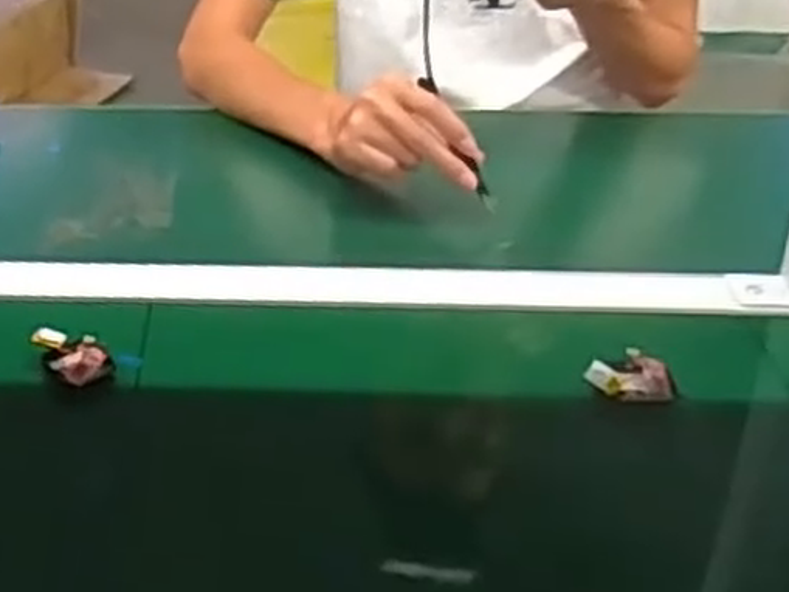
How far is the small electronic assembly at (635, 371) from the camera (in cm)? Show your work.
Edges: (583, 376), (672, 378)
Physical size ≈ 5.6 cm
Size in the image = sqrt((672 - 583)^2 + (378 - 376)^2) = 89 px
Focal length ≈ 1150 px
Distance from the camera = focal length * physical size / size in the image = 1150 * 5.6 / 89 = 72.4 cm
